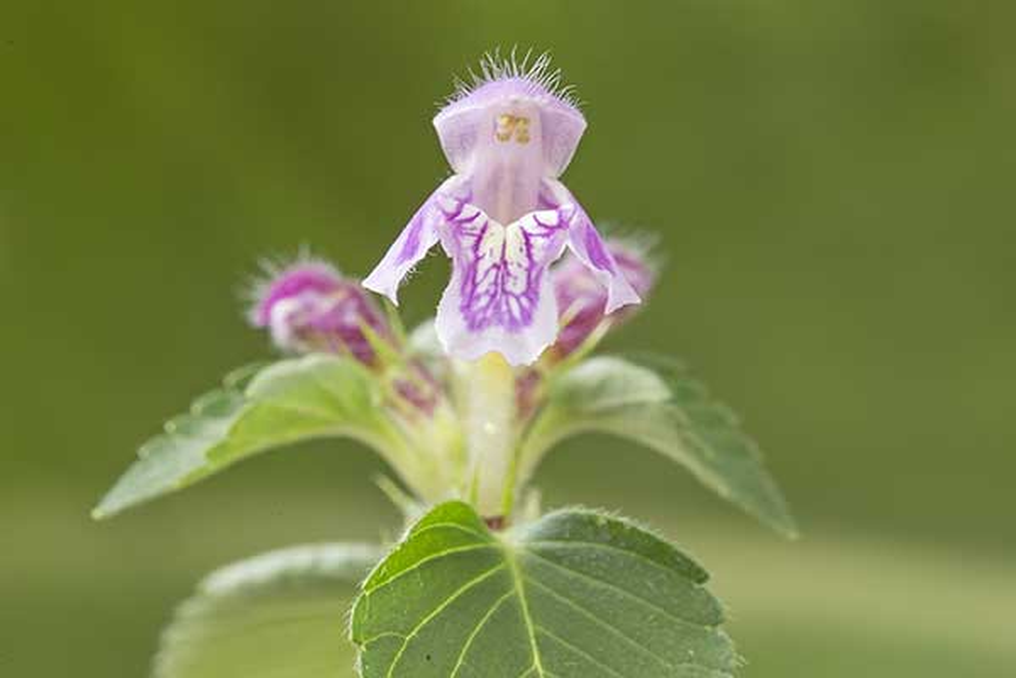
Of the flower bud near (317,311) and the purple veined petal near (500,285), the camera is closer to the purple veined petal.
